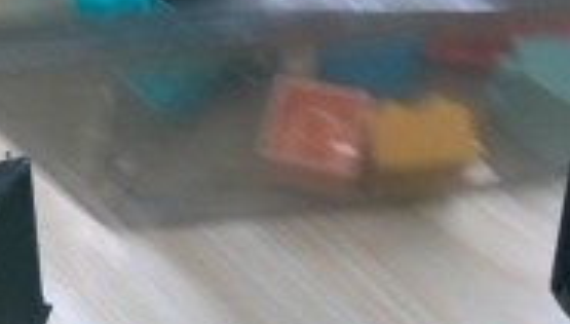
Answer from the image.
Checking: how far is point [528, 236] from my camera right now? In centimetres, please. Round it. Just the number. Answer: 24
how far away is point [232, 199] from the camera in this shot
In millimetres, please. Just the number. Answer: 218
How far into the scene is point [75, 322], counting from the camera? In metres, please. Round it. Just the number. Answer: 0.23
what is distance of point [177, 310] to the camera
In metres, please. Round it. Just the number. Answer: 0.23
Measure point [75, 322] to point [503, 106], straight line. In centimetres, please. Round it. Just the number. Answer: 15
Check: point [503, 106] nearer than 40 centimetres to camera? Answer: yes
